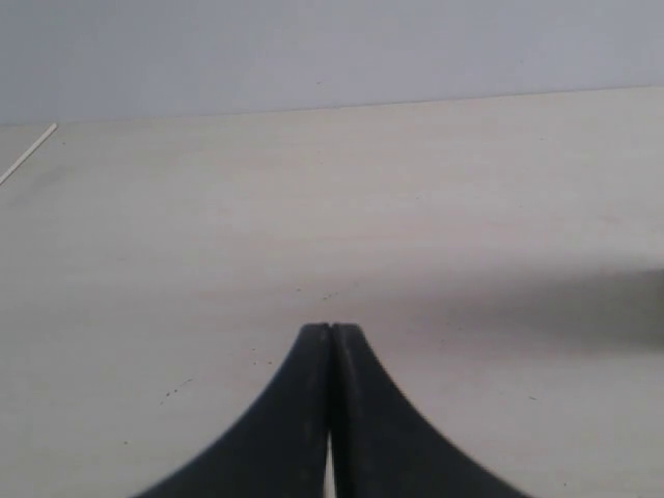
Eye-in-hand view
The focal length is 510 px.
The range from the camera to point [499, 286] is 37.8cm.
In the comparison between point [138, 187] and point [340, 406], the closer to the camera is point [340, 406].
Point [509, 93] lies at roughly 66.3cm from the camera.
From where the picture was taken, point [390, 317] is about 36.0cm away.
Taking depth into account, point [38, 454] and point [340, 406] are 28.4cm apart.
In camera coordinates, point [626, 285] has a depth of 37.0cm.
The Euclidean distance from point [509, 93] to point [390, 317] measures 42.7cm.
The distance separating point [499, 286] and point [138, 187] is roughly 36.7cm.
